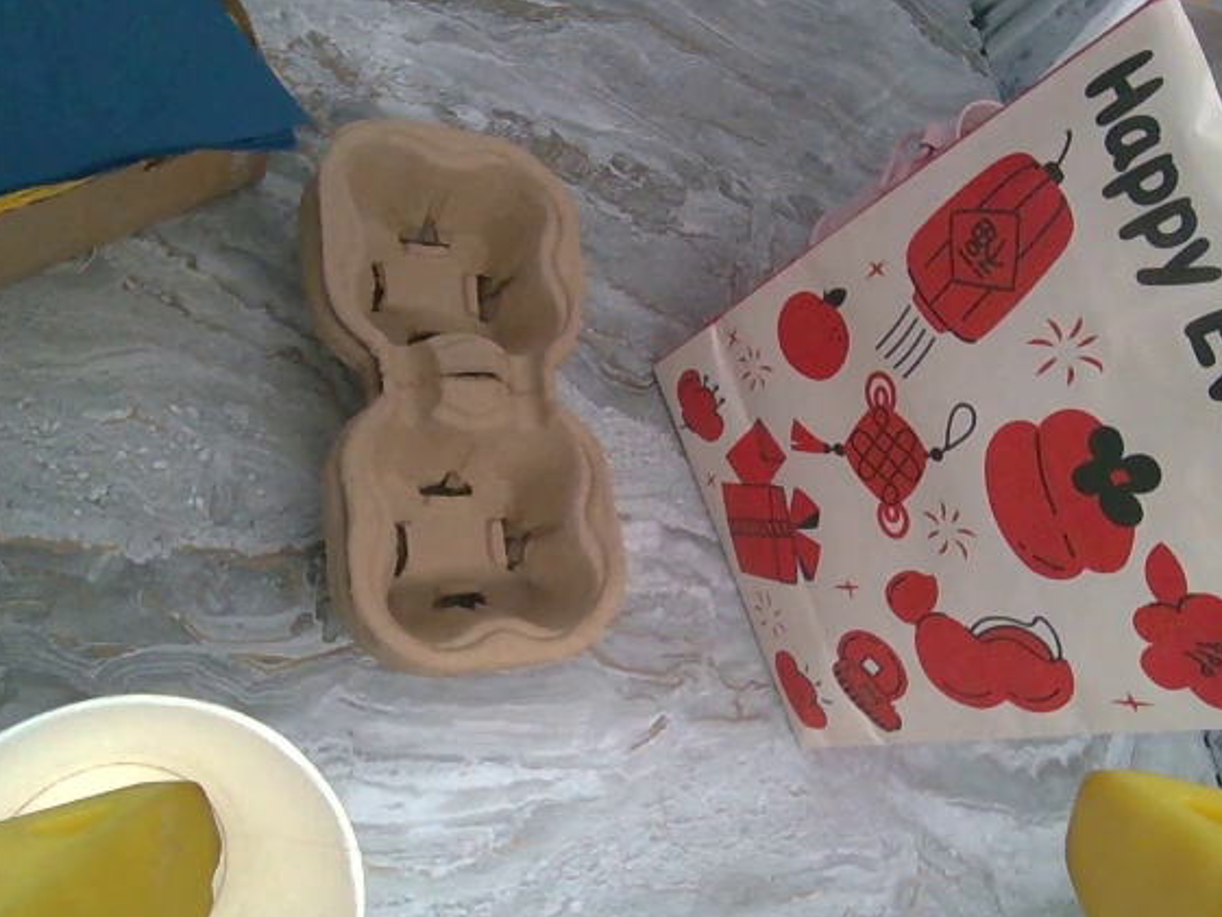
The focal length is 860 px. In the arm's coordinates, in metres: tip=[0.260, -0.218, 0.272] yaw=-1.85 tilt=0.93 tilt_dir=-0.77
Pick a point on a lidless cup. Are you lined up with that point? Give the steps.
Lidless cup: at (275, 820)
Where the gripper would land if lowered vertically: (369, 816)
Error right in the image ≈ -0.011 m
Error up in the image ≈ -0.001 m
Image right, in the arm's axes = (cos(yaw), sin(yaw)) = (cos(-1.85), sin(-1.85)) = (-0.276, -0.961)
Image up, in the arm's axes = (-sin(yaw), cos(yaw)) = (0.961, -0.276)
Move = error right * image right + error up * image up = -0.011 * (-0.276, -0.961) + (-0.001) * (0.961, -0.276) = (0.002, 0.011) m
Target = tip + move = (0.260, -0.218) + (0.002, 0.011) = (0.262, -0.207) m
Length of the move = sqrt(0.002^2 + 0.011^2) = 0.011 m
Lined up (within 0.02 m)? 0.011 < 0.02, so yes
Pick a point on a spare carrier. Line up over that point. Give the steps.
Spare carrier: at (462, 406)
Where the gripper would land if lowered vertically: (369, 816)
Error right in the image ≈ 0.043 m
Error up in the image ≈ 0.142 m
Image right, in the arm's axes = (cos(yaw), sin(yaw)) = (cos(-1.85), sin(-1.85)) = (-0.276, -0.961)
Image up, in the arm's axes = (-sin(yaw), cos(yaw)) = (0.961, -0.276)
Move = error right * image right + error up * image up = 0.043 * (-0.276, -0.961) + 0.142 * (0.961, -0.276) = (0.125, -0.081) m
Target = tip + move = (0.260, -0.218) + (0.125, -0.081) = (0.385, -0.299) m
Length of the move = sqrt(0.125^2 + (-0.081)^2) = 0.149 m
Lined up before the move (within 0.02 m)? 0.149 >= 0.02, so no
